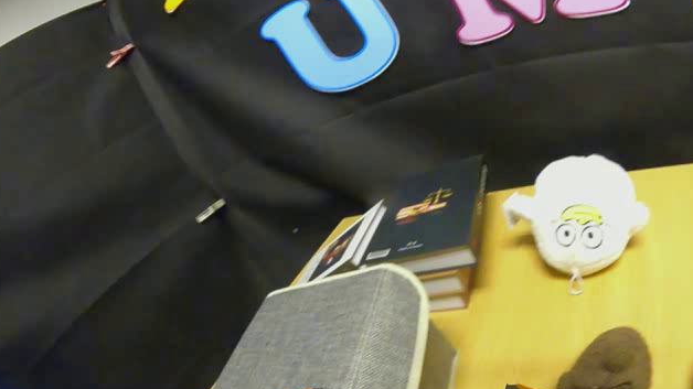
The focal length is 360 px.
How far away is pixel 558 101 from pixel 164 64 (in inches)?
44.58

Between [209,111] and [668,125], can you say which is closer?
[668,125]

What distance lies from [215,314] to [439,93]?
0.976 m

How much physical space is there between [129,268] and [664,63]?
142.8 centimetres

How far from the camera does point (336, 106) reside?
2.858 ft

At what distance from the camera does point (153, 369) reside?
841 mm

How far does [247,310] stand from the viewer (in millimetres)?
1139

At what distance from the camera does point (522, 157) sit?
72.2 cm

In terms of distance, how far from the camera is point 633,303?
301 millimetres

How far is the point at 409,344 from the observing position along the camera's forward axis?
277mm

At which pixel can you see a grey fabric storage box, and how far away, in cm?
[341,378], 24.1 cm

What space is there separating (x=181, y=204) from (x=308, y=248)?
1.517ft

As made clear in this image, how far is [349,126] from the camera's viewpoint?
88.3cm

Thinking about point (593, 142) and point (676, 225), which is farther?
point (593, 142)

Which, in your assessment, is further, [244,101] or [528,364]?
[244,101]

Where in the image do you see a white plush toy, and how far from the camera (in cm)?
(582,217), 37.0 cm

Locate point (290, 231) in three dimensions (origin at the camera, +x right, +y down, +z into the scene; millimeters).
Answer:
(-185, 136, 1177)

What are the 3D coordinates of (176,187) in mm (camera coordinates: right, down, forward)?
(-570, -45, 1119)

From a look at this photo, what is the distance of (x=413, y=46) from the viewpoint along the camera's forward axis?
0.701m
